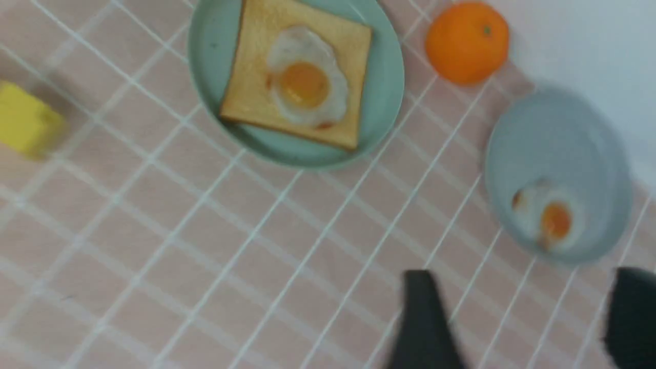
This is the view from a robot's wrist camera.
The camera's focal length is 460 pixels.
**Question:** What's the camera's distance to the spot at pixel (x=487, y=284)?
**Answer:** 44.8 cm

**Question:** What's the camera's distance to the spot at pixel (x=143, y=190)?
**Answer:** 35.5 cm

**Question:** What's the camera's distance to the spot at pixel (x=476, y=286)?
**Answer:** 44.3 cm

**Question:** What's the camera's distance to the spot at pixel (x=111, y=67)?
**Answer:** 35.6 cm

